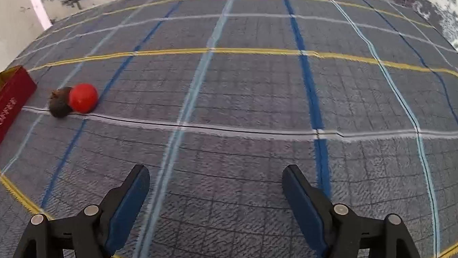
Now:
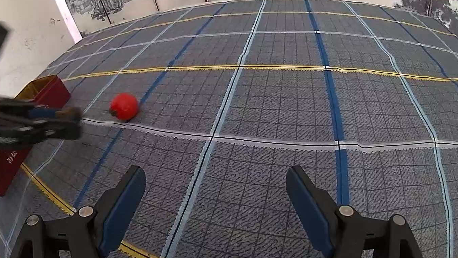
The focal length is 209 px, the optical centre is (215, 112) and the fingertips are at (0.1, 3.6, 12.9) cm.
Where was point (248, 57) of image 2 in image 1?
[218, 40]
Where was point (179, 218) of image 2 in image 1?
[148, 217]
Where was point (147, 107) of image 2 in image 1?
[112, 95]
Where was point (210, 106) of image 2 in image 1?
[178, 92]
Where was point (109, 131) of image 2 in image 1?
[73, 122]
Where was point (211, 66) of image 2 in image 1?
[179, 49]
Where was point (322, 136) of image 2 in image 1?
[299, 124]
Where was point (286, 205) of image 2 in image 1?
[263, 200]
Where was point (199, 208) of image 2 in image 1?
[169, 206]
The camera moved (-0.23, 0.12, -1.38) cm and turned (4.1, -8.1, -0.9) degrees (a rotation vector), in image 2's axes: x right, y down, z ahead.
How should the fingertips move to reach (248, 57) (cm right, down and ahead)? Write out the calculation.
Same point in image 1: (218, 40)
Lens distortion: small
Corrected for the turn = (218, 40) rotated by (-4.1, 8.1, 0.9) degrees = (248, 56)
Disparity in y = 56 - 57 = -1 px, too small to triangulate
Depth ~ 26.0 cm
Right of the camera ~ 4.2 cm
Down from the camera ~ -7.0 cm
Offset = (right, down, depth) - fingertips = (4.2, -7.0, 26.0) - (0.1, 3.6, 12.9) = (4.1, -10.6, 13.1) cm
Is that point where the fingertips would close? no
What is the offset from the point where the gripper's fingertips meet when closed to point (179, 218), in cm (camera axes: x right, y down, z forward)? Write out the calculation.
Same point in image 1: (148, 217)
Lens distortion: too large to triangulate
Depth ~ 12.8 cm
Right of the camera ~ -2.5 cm
Down from the camera ~ 7.2 cm
Offset = (right, down, depth) - fingertips = (-2.5, 7.2, 12.8) - (0.1, 3.6, 12.9) = (-2.6, 3.6, -0.1) cm
Is that point where the fingertips would close? no
